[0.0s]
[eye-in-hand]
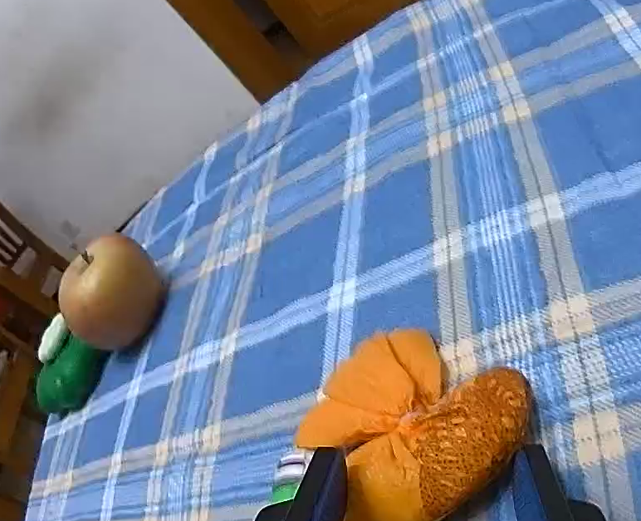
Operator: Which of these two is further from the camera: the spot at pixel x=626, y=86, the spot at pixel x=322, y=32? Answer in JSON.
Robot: {"estimate": "spot at pixel x=322, y=32"}
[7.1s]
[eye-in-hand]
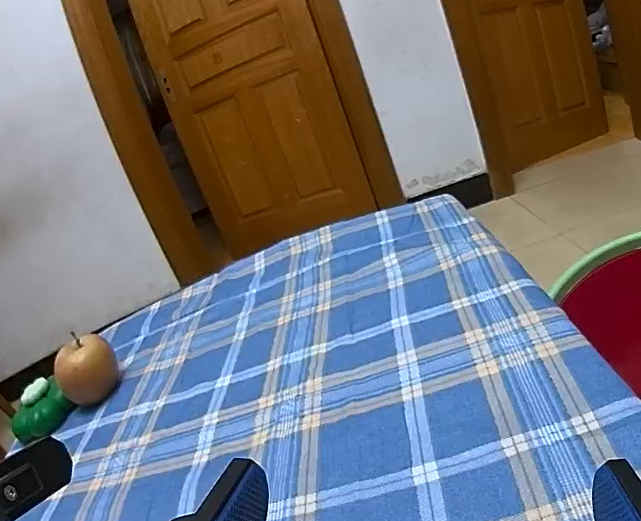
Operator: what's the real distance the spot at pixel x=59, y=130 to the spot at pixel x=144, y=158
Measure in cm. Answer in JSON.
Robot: {"estimate_cm": 39.3}
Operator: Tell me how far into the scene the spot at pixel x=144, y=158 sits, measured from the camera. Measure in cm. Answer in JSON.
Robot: {"estimate_cm": 197.0}
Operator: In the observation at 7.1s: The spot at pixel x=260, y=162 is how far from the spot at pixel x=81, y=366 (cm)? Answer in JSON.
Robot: {"estimate_cm": 192.5}
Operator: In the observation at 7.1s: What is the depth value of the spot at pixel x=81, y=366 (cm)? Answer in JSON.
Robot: {"estimate_cm": 45.2}
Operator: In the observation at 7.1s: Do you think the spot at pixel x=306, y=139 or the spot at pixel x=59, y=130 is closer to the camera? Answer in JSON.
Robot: {"estimate": "spot at pixel x=59, y=130"}
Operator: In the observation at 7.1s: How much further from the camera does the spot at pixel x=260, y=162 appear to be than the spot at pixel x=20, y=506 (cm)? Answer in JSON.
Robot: {"estimate_cm": 216.2}
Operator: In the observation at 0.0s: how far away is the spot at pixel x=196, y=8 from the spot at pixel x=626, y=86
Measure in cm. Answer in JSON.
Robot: {"estimate_cm": 175.2}
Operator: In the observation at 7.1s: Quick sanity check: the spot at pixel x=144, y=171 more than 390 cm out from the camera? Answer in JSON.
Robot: {"estimate": false}
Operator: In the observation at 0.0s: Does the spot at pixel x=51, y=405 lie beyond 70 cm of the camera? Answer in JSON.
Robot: {"estimate": false}
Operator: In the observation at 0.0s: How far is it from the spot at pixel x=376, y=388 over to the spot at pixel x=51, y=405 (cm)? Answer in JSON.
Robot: {"estimate_cm": 29.7}
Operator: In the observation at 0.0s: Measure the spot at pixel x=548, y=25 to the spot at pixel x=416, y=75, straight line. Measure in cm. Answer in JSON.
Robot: {"estimate_cm": 8.1}
